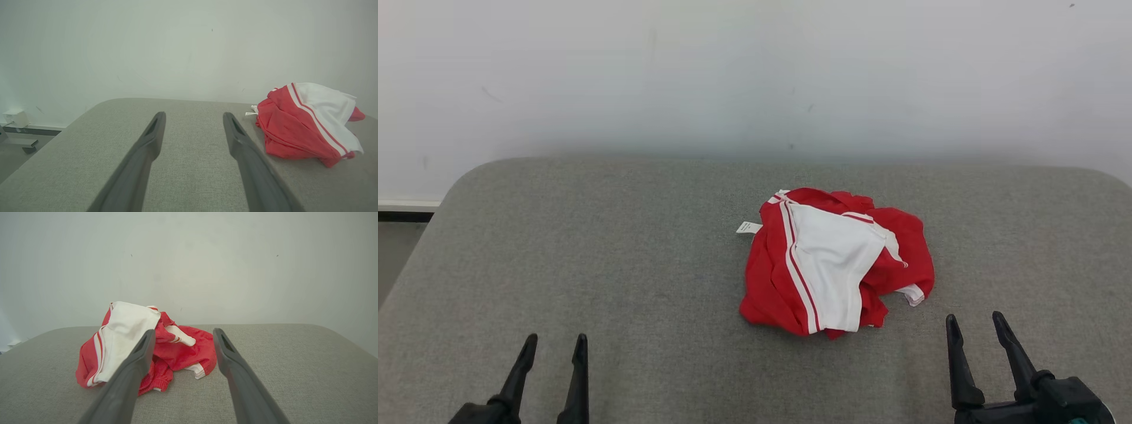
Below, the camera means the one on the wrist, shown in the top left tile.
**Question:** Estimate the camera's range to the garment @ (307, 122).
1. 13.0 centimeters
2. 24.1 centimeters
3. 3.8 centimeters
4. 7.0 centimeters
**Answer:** 2. 24.1 centimeters

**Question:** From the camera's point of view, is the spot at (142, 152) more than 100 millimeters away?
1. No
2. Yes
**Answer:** 1. No

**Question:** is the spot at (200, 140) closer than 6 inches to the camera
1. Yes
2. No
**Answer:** 2. No

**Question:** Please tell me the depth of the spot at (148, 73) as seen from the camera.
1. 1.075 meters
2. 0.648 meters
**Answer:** 2. 0.648 meters

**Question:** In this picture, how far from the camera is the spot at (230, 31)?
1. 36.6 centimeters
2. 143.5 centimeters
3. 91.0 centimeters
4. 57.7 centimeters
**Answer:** 4. 57.7 centimeters

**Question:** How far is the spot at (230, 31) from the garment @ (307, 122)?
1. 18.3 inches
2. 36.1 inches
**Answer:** 1. 18.3 inches

